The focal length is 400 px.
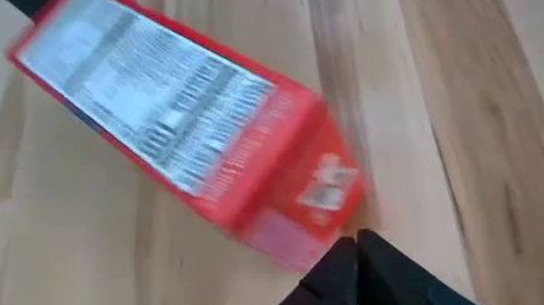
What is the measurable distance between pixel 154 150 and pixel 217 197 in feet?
0.08

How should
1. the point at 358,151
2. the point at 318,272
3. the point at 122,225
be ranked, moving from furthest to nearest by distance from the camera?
the point at 122,225
the point at 358,151
the point at 318,272

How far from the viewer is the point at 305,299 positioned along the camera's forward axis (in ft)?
0.21

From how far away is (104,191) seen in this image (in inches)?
8.46

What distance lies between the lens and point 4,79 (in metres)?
0.29

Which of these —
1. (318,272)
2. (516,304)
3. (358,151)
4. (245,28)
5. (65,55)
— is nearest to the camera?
(318,272)

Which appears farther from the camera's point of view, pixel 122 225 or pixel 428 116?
pixel 122 225

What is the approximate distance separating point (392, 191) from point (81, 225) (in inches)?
6.09

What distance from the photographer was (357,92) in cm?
18.2

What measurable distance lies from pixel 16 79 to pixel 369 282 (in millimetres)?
283

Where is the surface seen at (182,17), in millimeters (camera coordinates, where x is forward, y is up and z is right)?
(246, 78, -51)

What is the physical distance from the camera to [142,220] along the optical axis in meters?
0.20

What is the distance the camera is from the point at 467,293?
132 mm

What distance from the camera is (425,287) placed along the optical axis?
6.7 centimetres

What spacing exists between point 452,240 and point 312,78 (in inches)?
3.90

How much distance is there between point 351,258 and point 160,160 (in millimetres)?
61

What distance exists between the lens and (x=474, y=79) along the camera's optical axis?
164 mm

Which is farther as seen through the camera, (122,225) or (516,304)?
(122,225)

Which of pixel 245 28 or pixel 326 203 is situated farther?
pixel 245 28

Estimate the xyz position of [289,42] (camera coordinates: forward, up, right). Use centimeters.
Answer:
(20.9, 5.6, 1.0)

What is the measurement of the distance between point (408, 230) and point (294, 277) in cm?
4.9

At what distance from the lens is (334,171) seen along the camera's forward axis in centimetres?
13.3

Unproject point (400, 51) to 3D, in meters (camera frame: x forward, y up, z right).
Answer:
(0.182, 0.047, 0.060)
